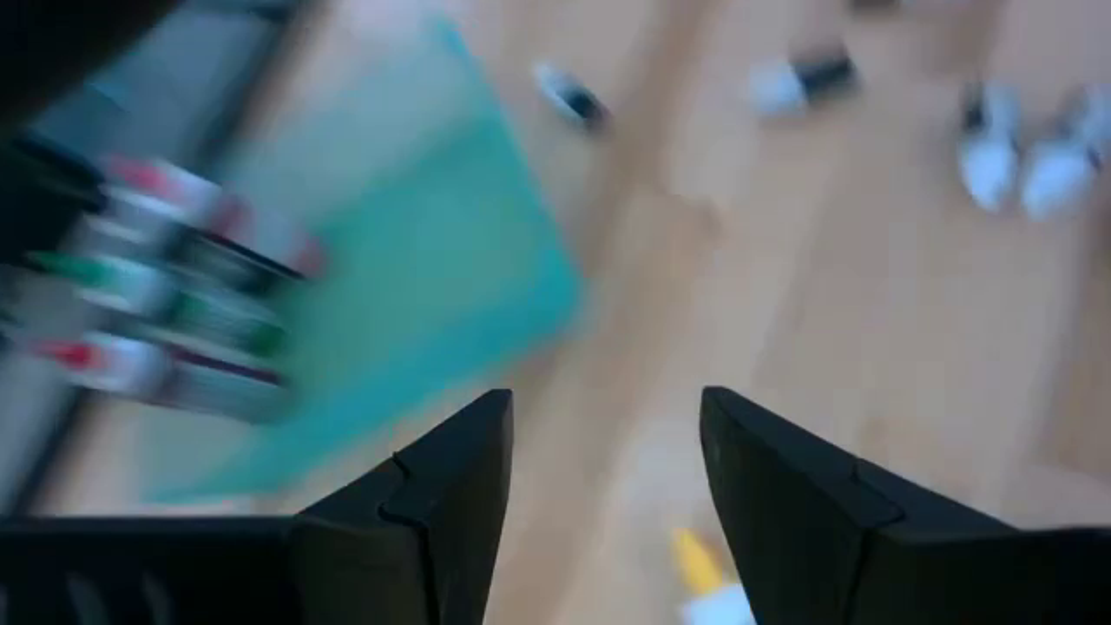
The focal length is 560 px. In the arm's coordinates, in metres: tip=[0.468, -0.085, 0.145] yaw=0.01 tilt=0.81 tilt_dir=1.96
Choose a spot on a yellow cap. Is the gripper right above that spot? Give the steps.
Yellow cap: pixel (703, 578)
Where the gripper would land: (710, 486)
Offset right in the picture: about -0.002 m
Offset up in the picture: about -0.035 m
Picture right, in the arm's axes = (cos(yaw), sin(yaw)) = (cos(0.01), sin(0.01)) = (1.000, 0.010)
Picture up, in the arm's axes = (-sin(yaw), cos(yaw)) = (-0.010, 1.000)
Move = offset right * picture right + offset up * picture up = -0.002 * (1.000, 0.010) + (-0.035) * (-0.010, 1.000) = (-0.002, -0.035) m
Goal = tip + move = (0.468, -0.085) + (-0.002, -0.035) = (0.466, -0.120) m
Length of the move = sqrt((-0.002)^2 + (-0.035)^2) = 0.035 m
Lined up (within 0.02 m)? 0.035 >= 0.02, so no
